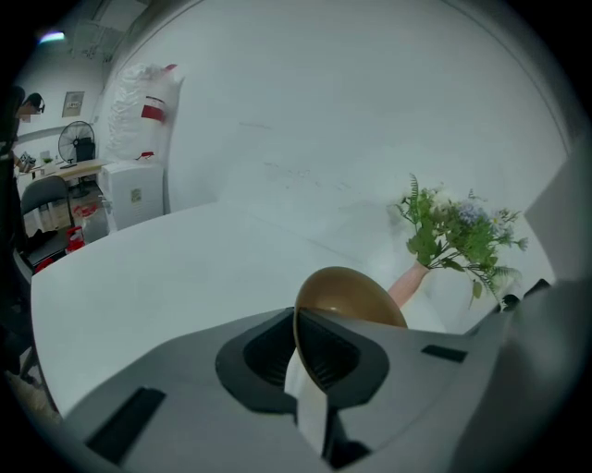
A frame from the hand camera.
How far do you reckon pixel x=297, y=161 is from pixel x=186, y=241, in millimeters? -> 367 mm
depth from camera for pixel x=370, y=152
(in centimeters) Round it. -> 33 cm
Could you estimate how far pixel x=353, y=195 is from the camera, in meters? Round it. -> 0.38 m
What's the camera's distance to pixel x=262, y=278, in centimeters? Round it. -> 26 cm
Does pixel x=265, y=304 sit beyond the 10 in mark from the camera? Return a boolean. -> False
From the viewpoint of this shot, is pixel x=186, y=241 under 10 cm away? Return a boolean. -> False
